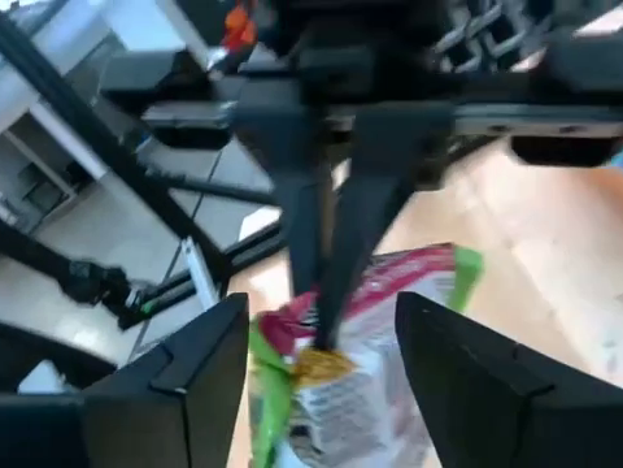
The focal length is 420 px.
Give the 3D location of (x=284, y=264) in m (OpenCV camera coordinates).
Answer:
(-0.046, 0.051, 0.694)

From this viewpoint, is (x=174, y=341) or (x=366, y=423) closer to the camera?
(x=174, y=341)

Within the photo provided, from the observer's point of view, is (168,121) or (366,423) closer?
(366,423)

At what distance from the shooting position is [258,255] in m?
0.738

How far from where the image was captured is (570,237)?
17.01 inches

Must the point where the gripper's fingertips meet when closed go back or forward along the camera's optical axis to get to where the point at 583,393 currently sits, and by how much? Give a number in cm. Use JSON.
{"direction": "back", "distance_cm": 5.0}

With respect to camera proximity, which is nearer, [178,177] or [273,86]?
[273,86]

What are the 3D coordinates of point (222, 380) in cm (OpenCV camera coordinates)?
(-1.7, 2.7, 7.6)

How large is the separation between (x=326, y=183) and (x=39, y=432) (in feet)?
0.405

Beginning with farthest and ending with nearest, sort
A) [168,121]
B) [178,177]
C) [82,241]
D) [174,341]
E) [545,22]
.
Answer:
[82,241], [545,22], [178,177], [168,121], [174,341]

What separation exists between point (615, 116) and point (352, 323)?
10.1cm

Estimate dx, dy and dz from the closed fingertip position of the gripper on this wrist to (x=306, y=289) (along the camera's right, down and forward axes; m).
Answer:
(-0.004, -0.002, 0.027)

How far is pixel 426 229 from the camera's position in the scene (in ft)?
1.845

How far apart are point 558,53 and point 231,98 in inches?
4.21

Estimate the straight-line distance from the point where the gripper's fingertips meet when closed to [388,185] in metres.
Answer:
0.047

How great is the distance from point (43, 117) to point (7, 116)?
0.464m

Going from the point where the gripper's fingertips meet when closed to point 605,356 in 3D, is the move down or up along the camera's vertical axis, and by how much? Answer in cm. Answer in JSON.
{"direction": "down", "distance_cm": 7.4}

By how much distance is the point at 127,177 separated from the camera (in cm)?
63.1

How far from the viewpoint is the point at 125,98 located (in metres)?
0.155

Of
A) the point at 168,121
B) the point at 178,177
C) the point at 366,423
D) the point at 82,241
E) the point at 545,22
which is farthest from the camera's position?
the point at 82,241

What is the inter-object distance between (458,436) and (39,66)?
2.166 feet

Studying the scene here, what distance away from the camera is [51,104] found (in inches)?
22.07

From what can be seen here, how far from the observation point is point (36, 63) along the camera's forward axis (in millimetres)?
535

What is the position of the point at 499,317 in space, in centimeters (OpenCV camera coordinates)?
(17.6, 7.9, 40.9)

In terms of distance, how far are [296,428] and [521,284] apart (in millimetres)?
367

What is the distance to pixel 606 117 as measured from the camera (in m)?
0.132

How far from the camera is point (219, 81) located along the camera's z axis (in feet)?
0.539
